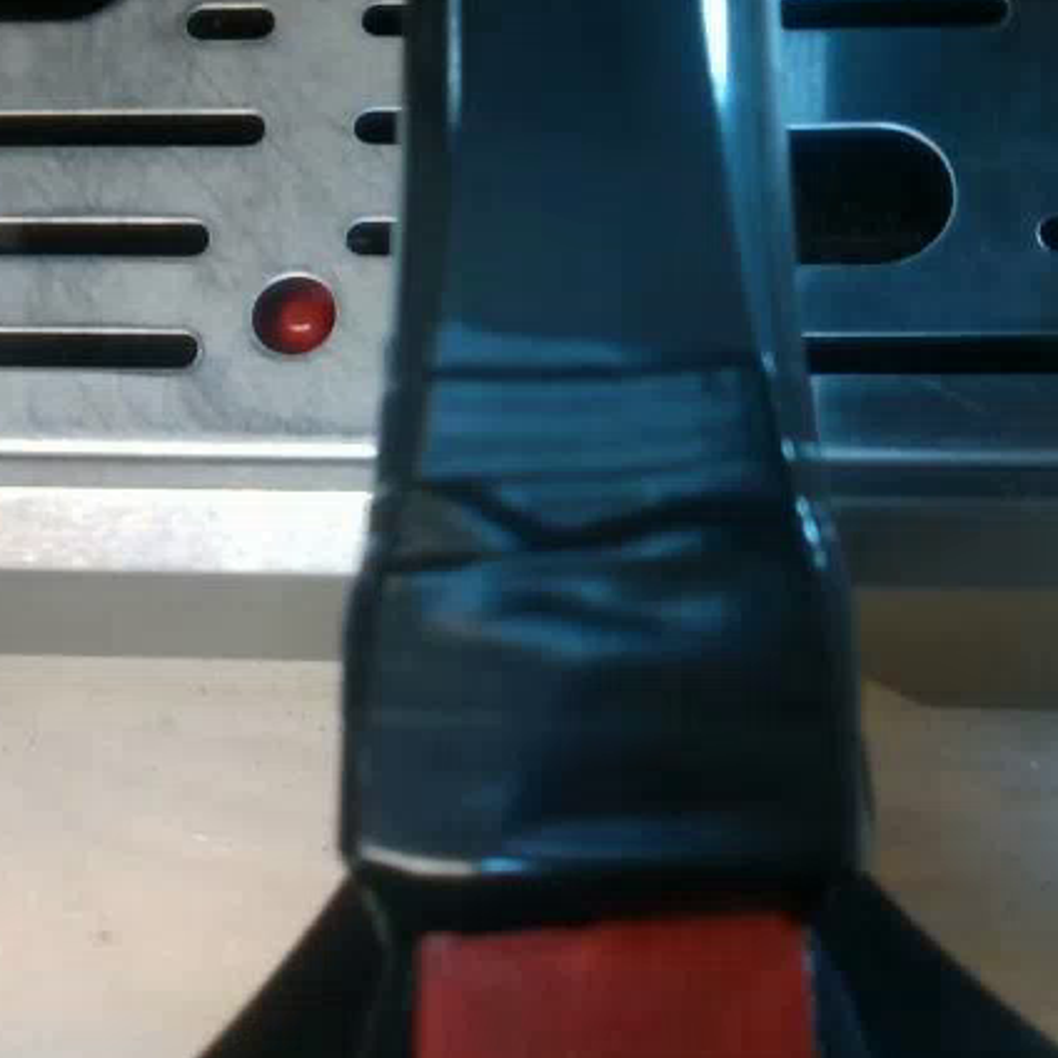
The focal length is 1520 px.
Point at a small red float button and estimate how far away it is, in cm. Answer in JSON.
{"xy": [295, 315], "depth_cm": 19.7}
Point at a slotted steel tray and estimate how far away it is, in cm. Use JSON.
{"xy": [68, 183], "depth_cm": 20.4}
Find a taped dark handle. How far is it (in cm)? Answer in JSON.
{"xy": [592, 432], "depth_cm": 9.2}
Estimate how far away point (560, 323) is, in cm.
9.4
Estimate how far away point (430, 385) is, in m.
0.092
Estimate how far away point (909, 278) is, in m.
0.190
